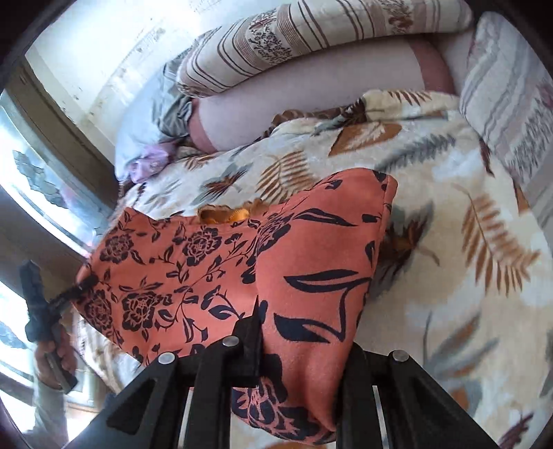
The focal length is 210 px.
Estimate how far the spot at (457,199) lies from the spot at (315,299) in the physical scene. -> 25.6 cm
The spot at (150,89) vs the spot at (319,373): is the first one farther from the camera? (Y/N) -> Y
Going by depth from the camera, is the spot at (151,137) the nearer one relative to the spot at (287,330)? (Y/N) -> N
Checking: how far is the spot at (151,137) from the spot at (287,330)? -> 81.1 cm
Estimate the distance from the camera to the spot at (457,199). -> 20.0 cm
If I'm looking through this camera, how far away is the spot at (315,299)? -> 8.4 cm
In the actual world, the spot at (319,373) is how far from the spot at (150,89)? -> 98.7 cm
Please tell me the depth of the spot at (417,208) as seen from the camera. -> 23.8 cm
